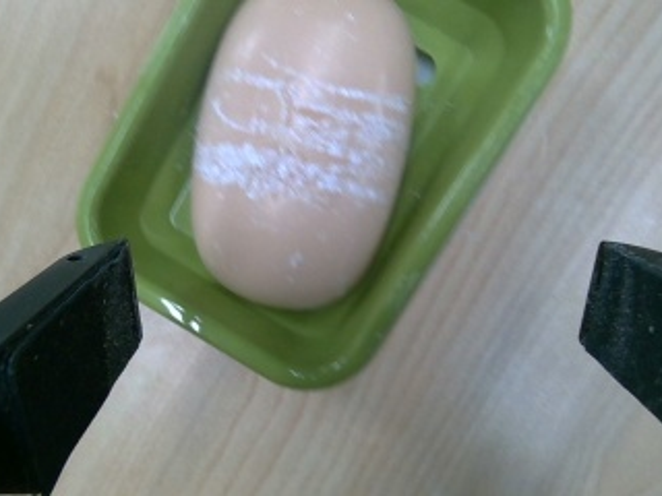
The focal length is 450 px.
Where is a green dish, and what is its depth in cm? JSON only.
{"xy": [483, 156], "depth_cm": 11.4}
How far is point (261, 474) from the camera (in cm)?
15.8
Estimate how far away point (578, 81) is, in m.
0.142
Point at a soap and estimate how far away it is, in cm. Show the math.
Position in the image: (305, 145)
Edges: (198, 137), (403, 162)
Span in pixels = √((403 - 198)² + (162 - 137)²) = 207 px
Physical span ≈ 5.4 cm
Distance from the camera = focal length × physical span / span in pixels = 450 × 5.4 / 207 = 11.7 cm
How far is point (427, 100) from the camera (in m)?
0.139
